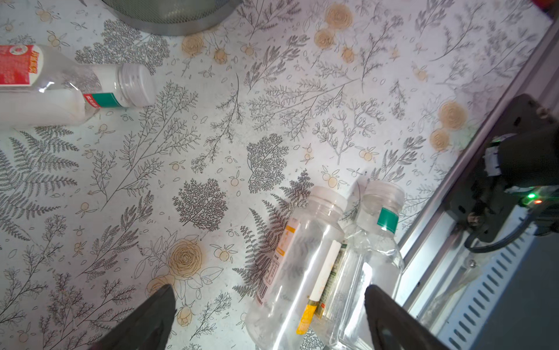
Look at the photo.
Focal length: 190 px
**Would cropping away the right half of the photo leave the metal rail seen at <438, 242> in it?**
no

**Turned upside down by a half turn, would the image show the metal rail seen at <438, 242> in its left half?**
yes

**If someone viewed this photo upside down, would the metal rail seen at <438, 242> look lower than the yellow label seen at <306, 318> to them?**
yes

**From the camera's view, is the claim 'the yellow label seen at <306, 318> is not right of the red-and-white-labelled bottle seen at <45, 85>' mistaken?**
yes

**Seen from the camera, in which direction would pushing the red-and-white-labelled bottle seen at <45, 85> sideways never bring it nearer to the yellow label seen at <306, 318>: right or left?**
left

